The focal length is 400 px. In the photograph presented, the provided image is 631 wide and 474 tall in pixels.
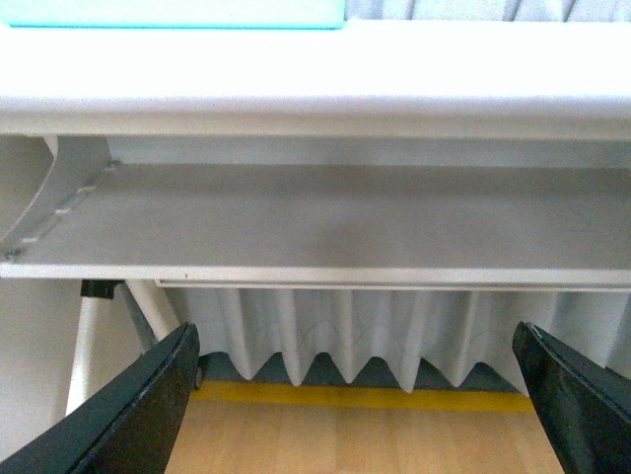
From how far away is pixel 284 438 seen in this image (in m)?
0.797

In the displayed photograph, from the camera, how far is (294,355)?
0.815 m

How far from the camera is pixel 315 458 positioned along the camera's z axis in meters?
0.771

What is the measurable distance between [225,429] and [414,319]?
0.451 m

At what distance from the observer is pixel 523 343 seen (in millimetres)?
96

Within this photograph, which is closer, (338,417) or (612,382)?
(612,382)

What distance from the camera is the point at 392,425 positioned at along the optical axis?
0.807 meters

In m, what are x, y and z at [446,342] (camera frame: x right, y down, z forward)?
(0.278, 0.211, 0.834)

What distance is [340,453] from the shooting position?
2.549 ft

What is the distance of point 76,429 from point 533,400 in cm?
9.5

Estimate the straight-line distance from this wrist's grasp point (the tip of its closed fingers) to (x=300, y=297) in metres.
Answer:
0.744

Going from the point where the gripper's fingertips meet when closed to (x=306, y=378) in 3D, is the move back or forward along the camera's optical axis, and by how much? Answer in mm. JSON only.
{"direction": "forward", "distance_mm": 782}

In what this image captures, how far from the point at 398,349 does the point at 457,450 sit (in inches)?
8.76

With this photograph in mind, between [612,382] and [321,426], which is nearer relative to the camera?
[612,382]

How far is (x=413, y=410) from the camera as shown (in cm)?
83.6

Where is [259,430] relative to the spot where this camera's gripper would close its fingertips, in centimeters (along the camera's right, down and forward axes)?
(-12.4, 36.7, 71.2)

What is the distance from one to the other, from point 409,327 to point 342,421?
24.5 cm

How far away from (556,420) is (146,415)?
85 millimetres

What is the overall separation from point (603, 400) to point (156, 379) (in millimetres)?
85

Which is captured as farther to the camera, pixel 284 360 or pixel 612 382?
pixel 284 360

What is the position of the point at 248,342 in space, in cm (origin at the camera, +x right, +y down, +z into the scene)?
(-13.5, 20.2, 80.1)

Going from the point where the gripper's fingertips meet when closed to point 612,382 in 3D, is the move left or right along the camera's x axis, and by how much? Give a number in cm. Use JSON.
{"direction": "right", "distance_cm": 4.9}

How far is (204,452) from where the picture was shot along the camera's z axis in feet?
2.532

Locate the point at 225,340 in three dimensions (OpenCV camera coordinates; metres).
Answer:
(-0.189, 0.204, 0.825)

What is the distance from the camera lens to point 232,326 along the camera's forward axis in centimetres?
78.8
